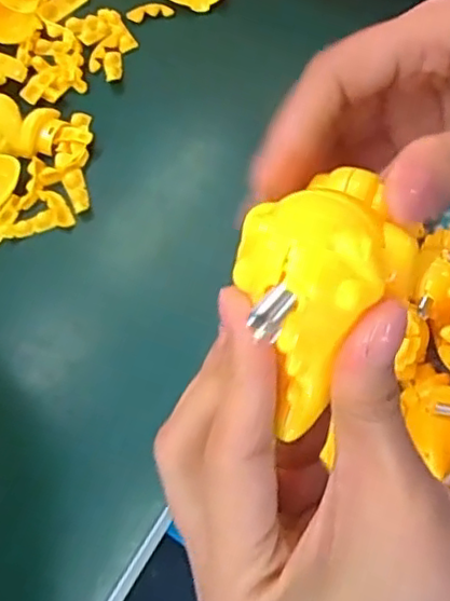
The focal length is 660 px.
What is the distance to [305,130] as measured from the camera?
0.626 ft

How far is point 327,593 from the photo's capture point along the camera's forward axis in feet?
0.58

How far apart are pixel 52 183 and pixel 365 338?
0.26m

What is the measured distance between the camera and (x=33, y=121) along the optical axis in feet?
1.25

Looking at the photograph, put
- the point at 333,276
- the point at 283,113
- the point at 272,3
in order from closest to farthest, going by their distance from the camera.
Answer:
the point at 333,276, the point at 283,113, the point at 272,3

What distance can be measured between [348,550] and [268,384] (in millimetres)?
44

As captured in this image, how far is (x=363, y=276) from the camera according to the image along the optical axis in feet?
0.53

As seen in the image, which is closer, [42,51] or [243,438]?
[243,438]

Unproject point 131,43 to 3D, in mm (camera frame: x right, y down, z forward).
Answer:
(-61, -163, 410)

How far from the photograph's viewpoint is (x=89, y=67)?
40.8cm

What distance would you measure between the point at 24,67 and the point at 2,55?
1.4cm

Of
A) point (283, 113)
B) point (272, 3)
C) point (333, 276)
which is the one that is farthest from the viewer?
point (272, 3)

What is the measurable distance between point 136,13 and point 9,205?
14.7cm

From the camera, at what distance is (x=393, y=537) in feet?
0.57

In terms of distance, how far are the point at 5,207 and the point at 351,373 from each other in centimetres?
26.5

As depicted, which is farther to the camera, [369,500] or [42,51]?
[42,51]

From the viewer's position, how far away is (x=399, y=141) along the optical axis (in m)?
0.23

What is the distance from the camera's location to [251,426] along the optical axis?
176 millimetres

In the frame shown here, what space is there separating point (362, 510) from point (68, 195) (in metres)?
0.26

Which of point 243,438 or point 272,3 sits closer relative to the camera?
point 243,438

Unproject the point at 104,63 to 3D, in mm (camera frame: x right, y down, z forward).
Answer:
(-76, -149, 407)

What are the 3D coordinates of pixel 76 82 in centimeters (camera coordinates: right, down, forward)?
(-9.1, -13.4, 40.3)

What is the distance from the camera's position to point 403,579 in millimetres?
175
